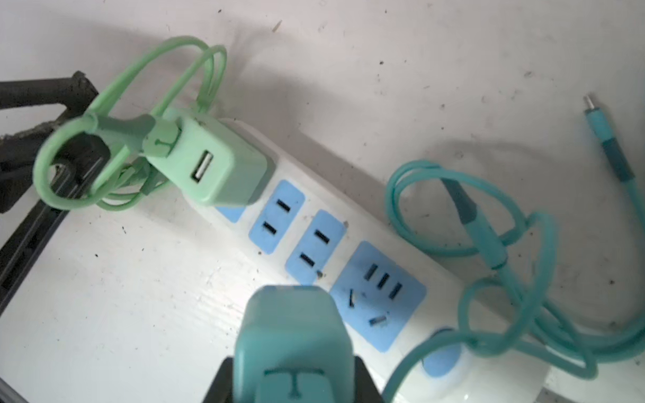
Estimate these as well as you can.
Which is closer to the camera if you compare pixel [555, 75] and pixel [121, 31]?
pixel [555, 75]
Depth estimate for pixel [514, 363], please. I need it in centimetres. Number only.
15.5
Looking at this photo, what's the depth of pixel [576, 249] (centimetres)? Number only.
17.6
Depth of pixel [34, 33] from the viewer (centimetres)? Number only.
25.2
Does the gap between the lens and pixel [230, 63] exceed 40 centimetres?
no
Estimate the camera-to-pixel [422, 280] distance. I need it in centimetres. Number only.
16.3
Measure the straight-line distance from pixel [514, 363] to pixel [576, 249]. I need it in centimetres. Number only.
6.0
